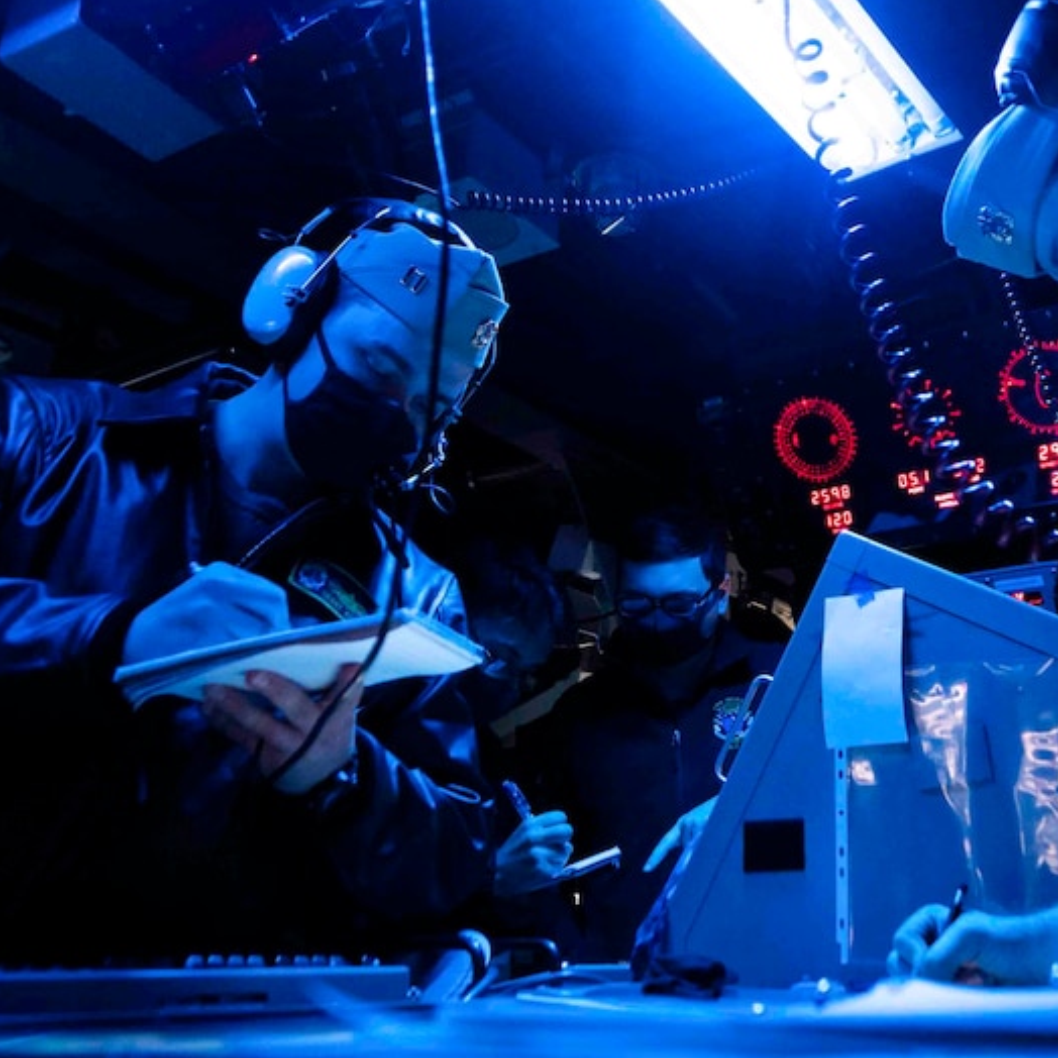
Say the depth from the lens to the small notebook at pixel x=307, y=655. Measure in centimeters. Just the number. 103.5
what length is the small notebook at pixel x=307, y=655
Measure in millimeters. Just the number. 295
